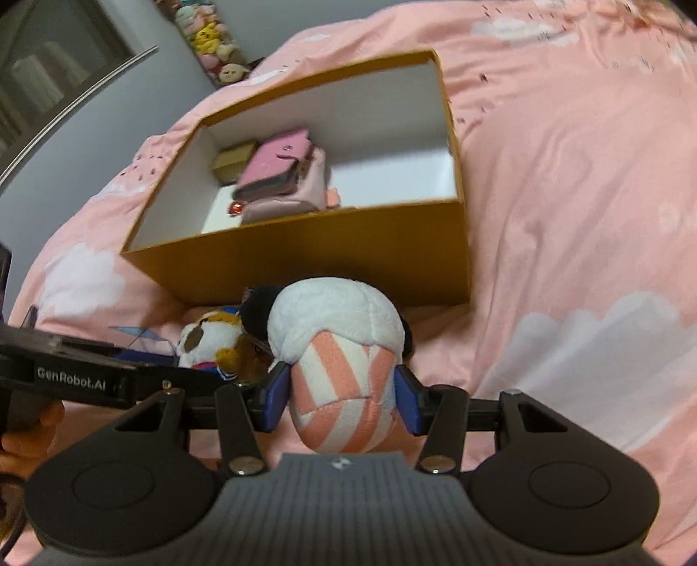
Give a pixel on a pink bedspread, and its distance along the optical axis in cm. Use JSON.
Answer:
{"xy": [566, 196], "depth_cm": 16.0}

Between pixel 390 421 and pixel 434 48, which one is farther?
pixel 434 48

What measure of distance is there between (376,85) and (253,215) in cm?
18.9

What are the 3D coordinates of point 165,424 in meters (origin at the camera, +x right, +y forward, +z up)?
(-0.042, 0.065, -0.032)

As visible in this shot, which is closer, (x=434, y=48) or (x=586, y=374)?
(x=586, y=374)

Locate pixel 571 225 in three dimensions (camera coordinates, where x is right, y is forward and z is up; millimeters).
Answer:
(131, 150, 38)

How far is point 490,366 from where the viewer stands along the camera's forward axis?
0.578 ft

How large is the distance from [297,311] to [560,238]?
5.91 inches

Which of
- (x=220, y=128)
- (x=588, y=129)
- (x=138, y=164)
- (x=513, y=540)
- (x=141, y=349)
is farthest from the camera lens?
(x=138, y=164)

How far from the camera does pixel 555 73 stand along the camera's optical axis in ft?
1.074

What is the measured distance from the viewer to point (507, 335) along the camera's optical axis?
17.3 centimetres

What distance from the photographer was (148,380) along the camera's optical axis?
14.0 centimetres

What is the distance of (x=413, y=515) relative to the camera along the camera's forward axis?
4.2cm

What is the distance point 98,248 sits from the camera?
29.5 centimetres

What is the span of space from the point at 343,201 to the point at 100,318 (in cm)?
28.1

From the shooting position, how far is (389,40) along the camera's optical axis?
465 millimetres

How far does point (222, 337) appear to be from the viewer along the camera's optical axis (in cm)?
20.8

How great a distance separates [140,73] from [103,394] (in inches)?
75.58
